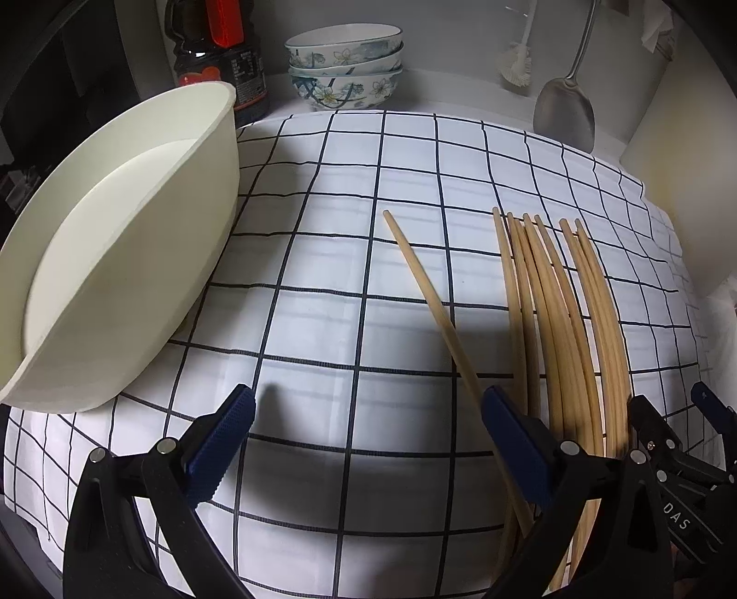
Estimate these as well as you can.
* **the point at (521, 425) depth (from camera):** 77mm
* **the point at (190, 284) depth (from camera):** 120mm
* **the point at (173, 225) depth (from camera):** 90mm
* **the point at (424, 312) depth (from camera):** 145mm
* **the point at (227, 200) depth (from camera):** 136mm
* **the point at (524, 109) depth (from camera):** 270mm
